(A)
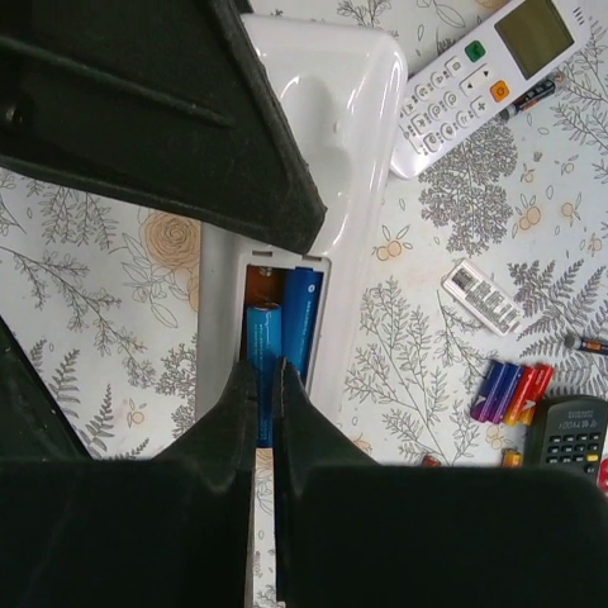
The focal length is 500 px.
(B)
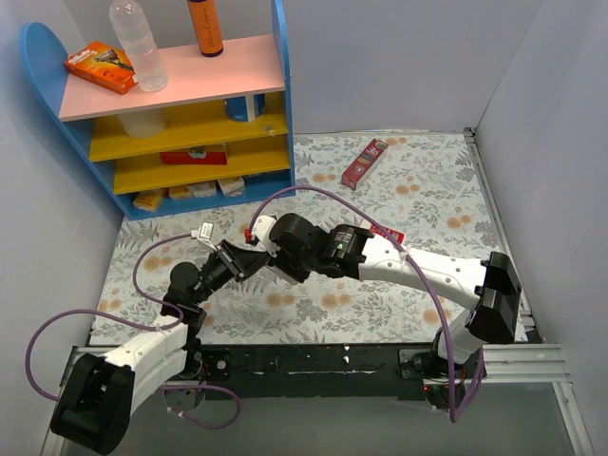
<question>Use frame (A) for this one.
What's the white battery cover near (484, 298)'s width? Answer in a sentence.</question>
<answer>It's about 2.3 cm across.</answer>
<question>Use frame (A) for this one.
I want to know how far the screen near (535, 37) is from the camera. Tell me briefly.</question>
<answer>Depth: 27.8 cm.</answer>
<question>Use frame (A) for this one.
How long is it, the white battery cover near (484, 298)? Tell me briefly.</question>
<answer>Estimated 5.9 cm.</answer>
